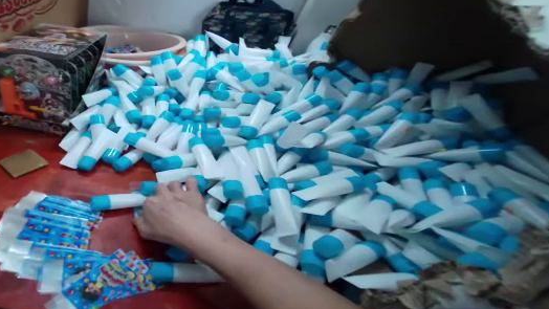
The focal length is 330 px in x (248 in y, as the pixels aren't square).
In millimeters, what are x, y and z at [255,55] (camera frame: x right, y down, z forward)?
(-37, -301, 776)

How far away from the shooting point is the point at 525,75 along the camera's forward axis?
0.733 metres

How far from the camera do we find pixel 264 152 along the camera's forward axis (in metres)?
0.610

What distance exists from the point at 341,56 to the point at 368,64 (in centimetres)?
6.6

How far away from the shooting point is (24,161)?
1.501 ft

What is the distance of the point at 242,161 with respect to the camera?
58.2 centimetres

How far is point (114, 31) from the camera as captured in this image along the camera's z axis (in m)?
0.808

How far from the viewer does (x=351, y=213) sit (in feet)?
1.818

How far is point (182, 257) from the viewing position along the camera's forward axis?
43.6cm

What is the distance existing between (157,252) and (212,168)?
18.1 cm

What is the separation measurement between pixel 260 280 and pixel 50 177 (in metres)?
0.359

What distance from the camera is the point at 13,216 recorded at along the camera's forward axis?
0.381 metres

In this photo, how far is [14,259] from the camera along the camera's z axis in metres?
0.348

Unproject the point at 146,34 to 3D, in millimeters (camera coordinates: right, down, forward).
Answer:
(-371, -498, 931)

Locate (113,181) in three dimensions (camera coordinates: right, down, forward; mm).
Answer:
(-254, 65, 511)
